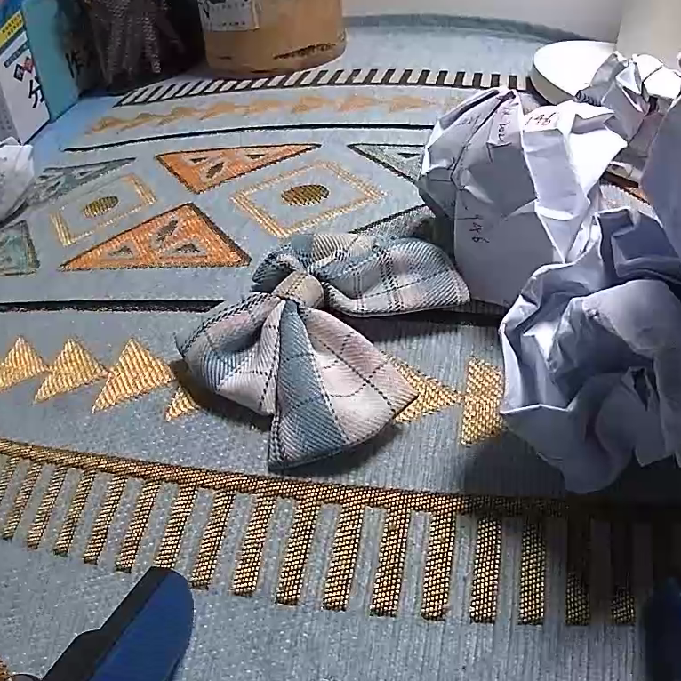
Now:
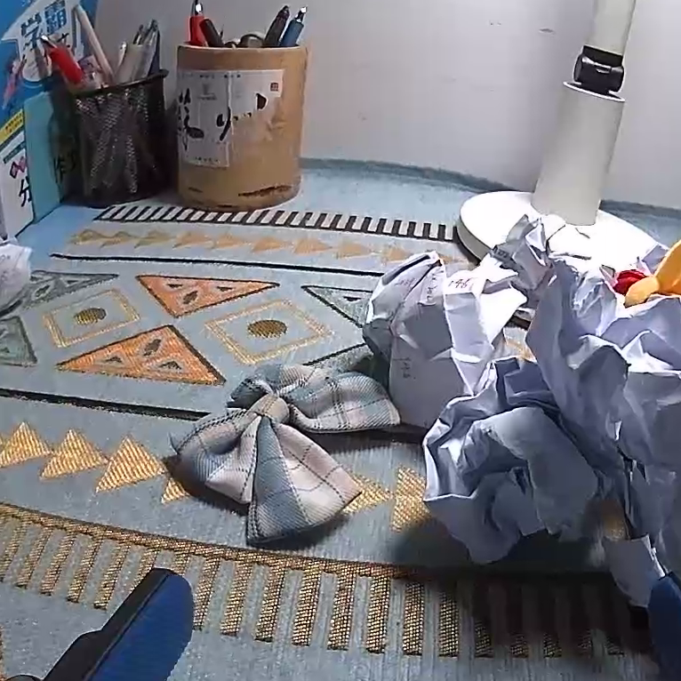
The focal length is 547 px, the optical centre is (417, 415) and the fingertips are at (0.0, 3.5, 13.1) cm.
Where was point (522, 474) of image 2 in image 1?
[643, 378]
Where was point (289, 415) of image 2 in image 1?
[323, 297]
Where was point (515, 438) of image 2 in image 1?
[633, 325]
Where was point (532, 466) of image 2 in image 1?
[659, 367]
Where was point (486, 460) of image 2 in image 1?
[591, 356]
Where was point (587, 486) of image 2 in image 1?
out of view
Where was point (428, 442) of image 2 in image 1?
[508, 327]
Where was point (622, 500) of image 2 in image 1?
out of view
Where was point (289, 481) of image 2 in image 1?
[321, 385]
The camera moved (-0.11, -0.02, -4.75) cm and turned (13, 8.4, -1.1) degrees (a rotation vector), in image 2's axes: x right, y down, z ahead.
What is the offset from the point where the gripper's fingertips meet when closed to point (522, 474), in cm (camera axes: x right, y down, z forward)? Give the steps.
Match in image 1: (643, 378)
Lens distortion: too large to triangulate
Depth by eye ≈ 15.2 cm
Right of the camera = (x − centre x) × depth / focal length = (522 − 417) × 15.2 / 547 = 2.9 cm
Down from the camera = (y − centre y) × depth / focal length = (474 − 415) × 15.2 / 547 = 1.6 cm
Offset = (right, down, depth) − fingertips = (2.9, 1.6, 15.2) − (0.0, 3.5, 13.1) = (2.9, -1.9, 2.1) cm
Would closing now pinch that exact spot? no
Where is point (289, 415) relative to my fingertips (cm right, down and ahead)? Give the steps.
Match in image 1: (323, 297)
Lens distortion: small
Without the rotation = (323, 297) rotated by (-13, -8.4, 1.1) degrees = (242, 419)
Disparity in x = 242 − 289 = -47 px
Pixels from centre = 242 − 417 = -175 px
Depth = (focal length × move right − pixels from centre × move ahead) / disparity = (547 × (-0.11) − (-175) × (-4.75)) / (-47) = (-60.17 − 831.25) / (-47) = -891.42 / (-47) = 19.0 cm
Right of the camera = (x − centre x) × depth / focal length = (289 − 417) × 19.0 / 547 = -4.4 cm
Down from the camera = (y − centre y) × depth / focal length = (415 − 415) × 19.0 / 547 = 0.0 cm
Offset = (right, down, depth) − fingertips = (-4.4, 0.0, 19.0) − (0.0, 3.5, 13.1) = (-4.4, -3.5, 5.9) cm
Would closing now pinch that exact spot? no
